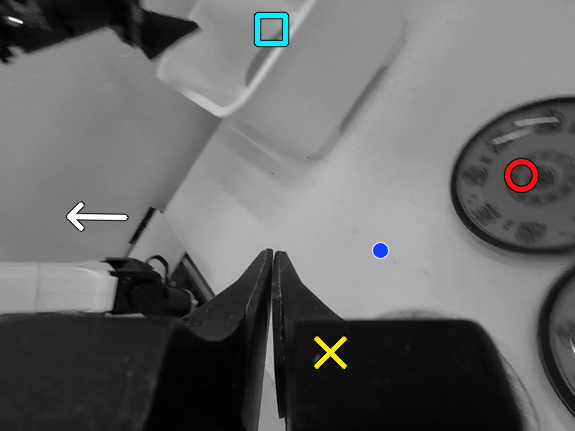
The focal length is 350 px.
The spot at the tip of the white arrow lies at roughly 720mm from the camera.
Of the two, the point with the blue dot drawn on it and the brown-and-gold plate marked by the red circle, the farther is the point with the blue dot drawn on it.
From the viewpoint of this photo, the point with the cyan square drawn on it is 672mm away.
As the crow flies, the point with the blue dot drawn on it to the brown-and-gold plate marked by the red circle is 153mm.
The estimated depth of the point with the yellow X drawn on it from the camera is 31mm.
